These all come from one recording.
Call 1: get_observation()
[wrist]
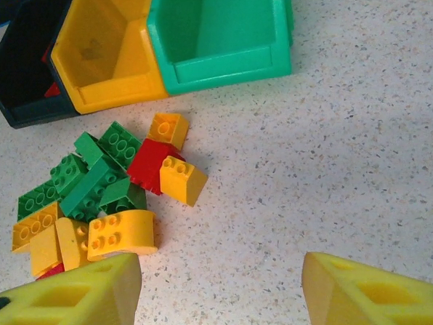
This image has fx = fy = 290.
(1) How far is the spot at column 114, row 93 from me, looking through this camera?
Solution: Depth: 30 centimeters.
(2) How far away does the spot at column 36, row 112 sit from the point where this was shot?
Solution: Roughly 35 centimeters from the viewpoint.
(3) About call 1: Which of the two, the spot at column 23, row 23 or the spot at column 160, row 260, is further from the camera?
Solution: The spot at column 23, row 23 is the more distant one.
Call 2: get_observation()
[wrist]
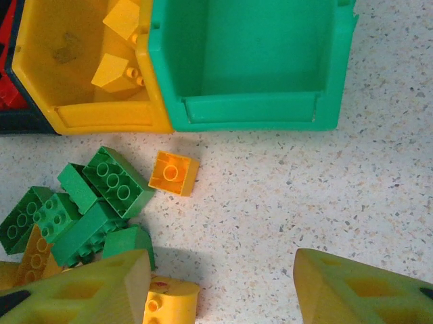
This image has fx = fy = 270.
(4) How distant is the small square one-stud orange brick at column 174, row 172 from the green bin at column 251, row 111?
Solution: 8 centimeters
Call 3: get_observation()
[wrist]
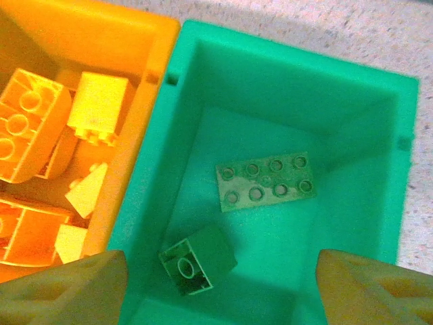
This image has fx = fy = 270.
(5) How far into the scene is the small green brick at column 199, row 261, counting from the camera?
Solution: I'd estimate 15 centimeters.
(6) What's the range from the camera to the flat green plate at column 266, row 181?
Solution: That's 18 centimeters.
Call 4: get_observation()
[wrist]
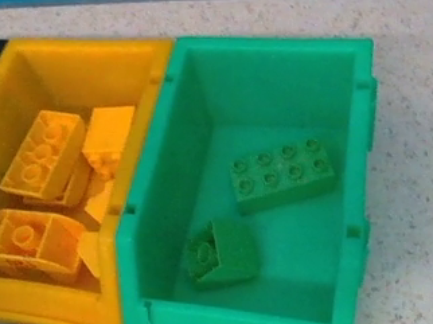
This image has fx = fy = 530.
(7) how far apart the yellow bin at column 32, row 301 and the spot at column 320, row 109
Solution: It's about 21 centimeters.
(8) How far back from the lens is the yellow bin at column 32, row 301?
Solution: I'd estimate 30 centimeters.
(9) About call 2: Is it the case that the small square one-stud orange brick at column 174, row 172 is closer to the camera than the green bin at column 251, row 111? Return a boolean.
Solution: false
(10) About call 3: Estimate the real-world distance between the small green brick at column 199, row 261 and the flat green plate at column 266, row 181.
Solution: Roughly 7 centimeters.
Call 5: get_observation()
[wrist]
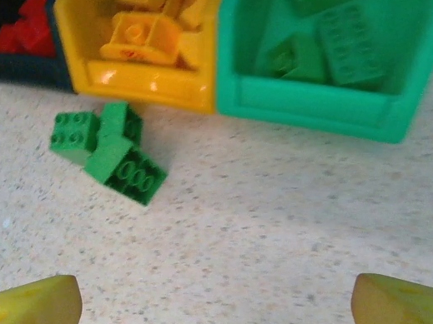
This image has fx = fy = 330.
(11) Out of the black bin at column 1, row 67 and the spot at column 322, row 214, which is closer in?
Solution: The spot at column 322, row 214 is closer.
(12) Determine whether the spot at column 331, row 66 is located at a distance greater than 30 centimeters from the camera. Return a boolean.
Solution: false
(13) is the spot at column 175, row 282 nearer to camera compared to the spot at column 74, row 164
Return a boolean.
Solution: true
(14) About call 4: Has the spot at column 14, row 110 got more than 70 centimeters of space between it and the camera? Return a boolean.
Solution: false
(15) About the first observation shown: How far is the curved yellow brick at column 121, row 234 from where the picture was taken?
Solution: The camera is 23 centimeters from the curved yellow brick at column 121, row 234.
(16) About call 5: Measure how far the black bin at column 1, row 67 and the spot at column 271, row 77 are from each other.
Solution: It's about 23 centimeters.
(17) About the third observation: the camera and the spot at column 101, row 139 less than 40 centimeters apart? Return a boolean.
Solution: true
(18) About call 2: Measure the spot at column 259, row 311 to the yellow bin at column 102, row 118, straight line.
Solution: Somewhere around 20 centimeters.
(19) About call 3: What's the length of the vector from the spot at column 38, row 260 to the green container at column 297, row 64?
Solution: About 18 centimeters, straight-line.
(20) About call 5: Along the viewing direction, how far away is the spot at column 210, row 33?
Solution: Its depth is about 20 centimeters.
